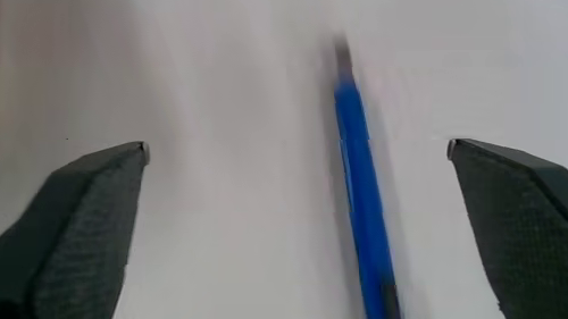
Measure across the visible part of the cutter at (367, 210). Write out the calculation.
Actual size: about 1.3 cm
Endpoints: (349, 214), (382, 208)
Size in pixels = sqrt((382 - 349)^2 + (214 - 208)^2) = 34 px
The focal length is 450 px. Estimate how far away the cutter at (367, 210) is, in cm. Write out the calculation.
Depth = focal length * actual size / size in pixels = 450 * 1.3 / 34 = 17.2 cm
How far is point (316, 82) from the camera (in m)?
0.216
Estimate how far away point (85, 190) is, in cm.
7.0
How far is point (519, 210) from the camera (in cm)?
7.5
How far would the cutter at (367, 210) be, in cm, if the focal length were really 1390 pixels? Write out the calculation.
Depth = focal length * actual size / size in pixels = 1390 * 1.3 / 34 = 53.1 cm
